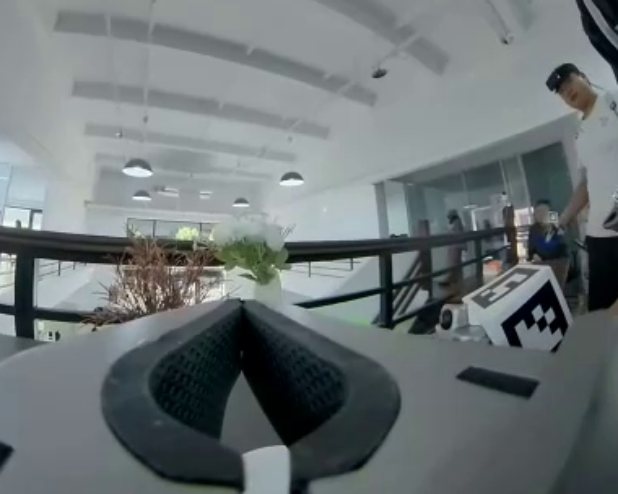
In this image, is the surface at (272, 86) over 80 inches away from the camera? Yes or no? yes
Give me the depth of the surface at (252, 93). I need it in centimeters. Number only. 389.1
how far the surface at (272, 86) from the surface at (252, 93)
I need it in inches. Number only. 16.7
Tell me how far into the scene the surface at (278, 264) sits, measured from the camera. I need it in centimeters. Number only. 52.6
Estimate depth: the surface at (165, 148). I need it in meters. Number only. 5.390
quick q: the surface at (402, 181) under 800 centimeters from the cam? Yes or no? yes
